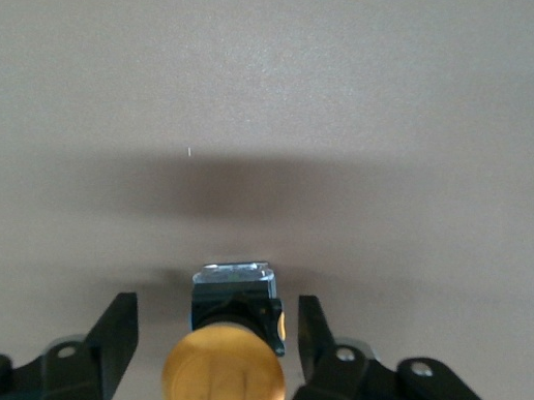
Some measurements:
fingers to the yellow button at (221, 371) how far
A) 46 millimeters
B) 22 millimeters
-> A
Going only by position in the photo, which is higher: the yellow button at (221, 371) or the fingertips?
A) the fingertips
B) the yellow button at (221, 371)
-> A
